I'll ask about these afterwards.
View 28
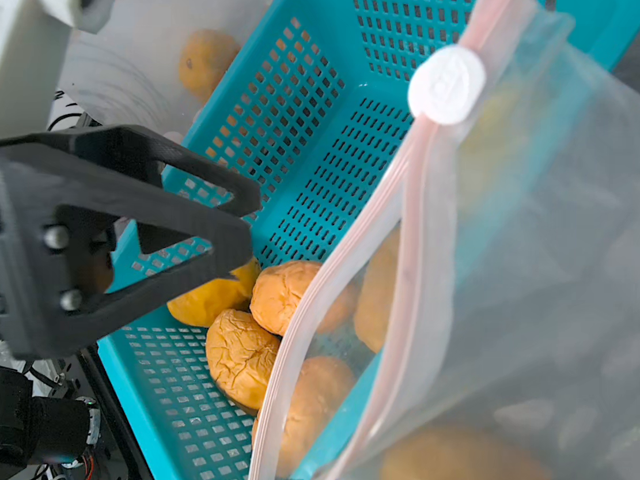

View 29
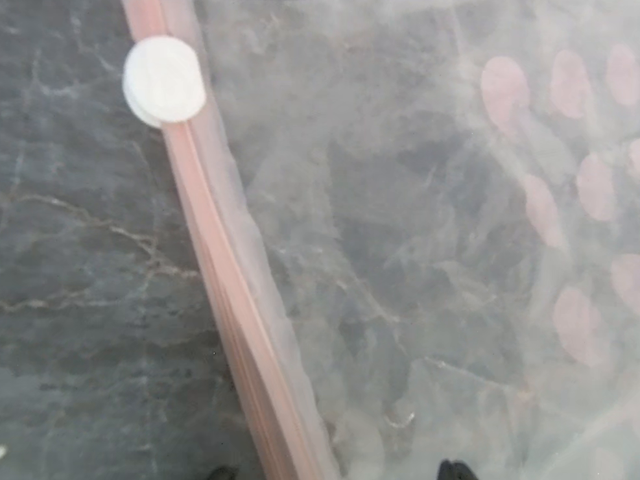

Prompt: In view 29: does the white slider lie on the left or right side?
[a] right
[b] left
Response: b

